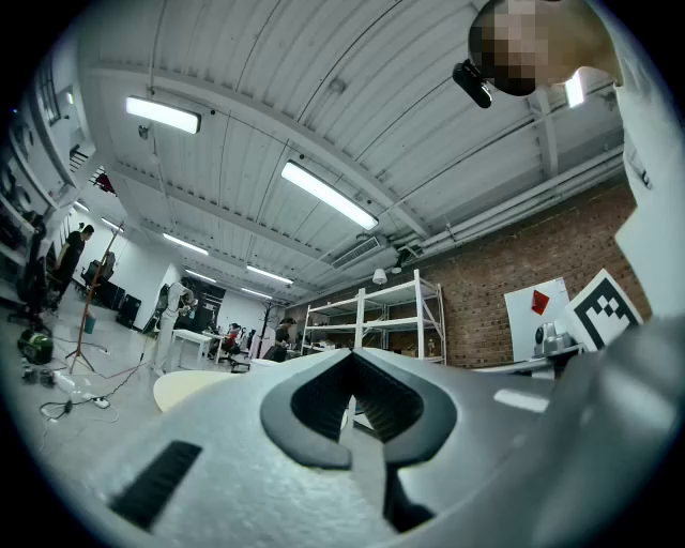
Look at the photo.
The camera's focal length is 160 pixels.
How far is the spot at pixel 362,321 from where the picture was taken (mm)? About 2343mm.
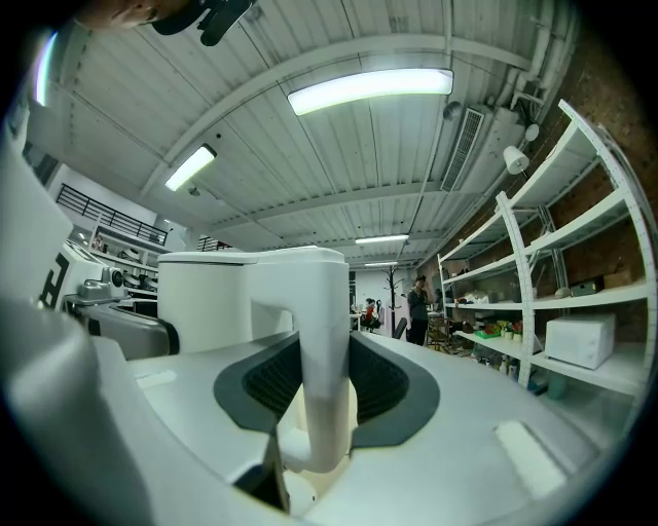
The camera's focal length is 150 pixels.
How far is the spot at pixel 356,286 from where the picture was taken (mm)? About 5077mm.
